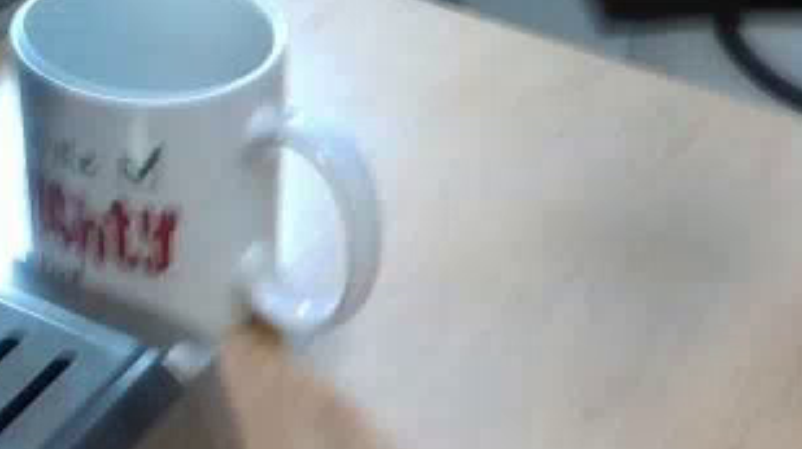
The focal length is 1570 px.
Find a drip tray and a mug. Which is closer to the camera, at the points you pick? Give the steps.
Drip tray: at (50, 447), depth ≈ 37.8 cm
Mug: at (159, 123), depth ≈ 44.3 cm
Compare the depths: 37.8 < 44.3
Closer: drip tray
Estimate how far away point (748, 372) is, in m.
0.511
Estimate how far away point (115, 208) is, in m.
0.460
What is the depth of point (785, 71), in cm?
149.7
